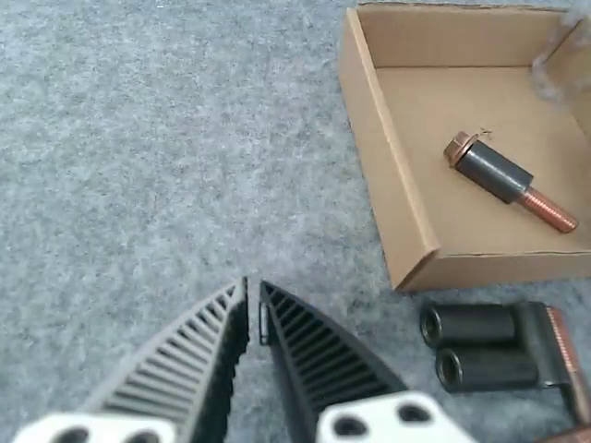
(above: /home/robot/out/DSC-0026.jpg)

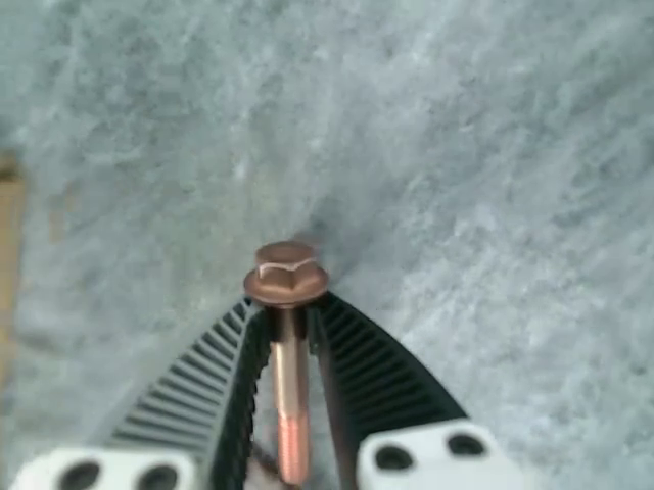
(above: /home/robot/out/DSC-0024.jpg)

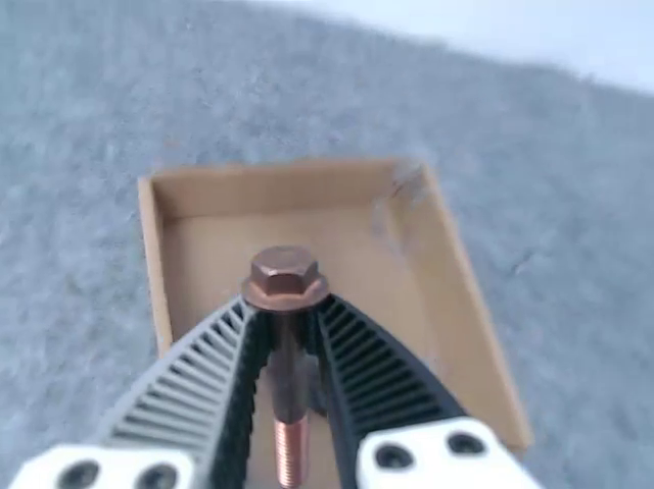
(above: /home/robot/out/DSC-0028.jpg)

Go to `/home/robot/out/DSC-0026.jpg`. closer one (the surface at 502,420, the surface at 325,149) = surface at 502,420
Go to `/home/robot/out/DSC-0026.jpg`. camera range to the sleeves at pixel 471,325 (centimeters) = 18
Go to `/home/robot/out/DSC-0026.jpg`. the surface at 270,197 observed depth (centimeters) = 22
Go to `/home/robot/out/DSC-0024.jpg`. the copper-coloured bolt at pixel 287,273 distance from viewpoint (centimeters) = 11
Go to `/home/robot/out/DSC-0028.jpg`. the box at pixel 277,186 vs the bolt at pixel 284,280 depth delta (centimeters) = 13
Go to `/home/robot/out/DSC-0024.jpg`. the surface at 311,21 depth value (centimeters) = 10
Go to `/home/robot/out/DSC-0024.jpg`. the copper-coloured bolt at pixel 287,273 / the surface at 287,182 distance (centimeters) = 2
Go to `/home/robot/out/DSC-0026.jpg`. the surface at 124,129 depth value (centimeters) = 23
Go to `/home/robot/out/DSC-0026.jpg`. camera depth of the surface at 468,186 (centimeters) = 25
